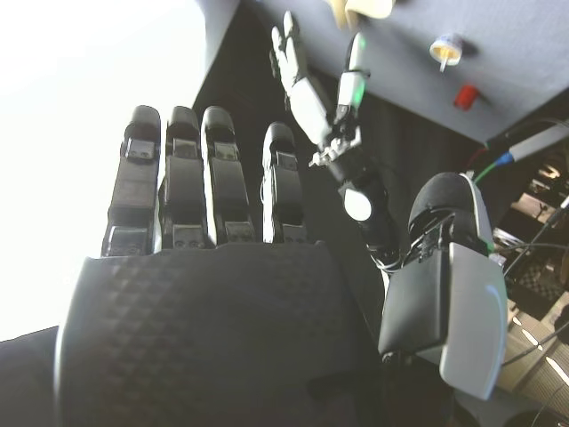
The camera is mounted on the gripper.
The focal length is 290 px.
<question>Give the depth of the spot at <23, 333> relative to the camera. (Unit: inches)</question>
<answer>20.3 inches from the camera.</answer>
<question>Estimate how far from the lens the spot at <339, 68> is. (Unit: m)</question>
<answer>0.673 meters.</answer>
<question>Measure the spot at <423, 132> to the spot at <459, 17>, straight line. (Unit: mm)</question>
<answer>It's about 467 millimeters.</answer>
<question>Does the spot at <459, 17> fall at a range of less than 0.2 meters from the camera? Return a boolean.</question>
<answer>false</answer>
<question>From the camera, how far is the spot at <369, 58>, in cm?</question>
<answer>Approximately 55.5 centimeters.</answer>
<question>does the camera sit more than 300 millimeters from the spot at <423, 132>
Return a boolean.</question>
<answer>true</answer>
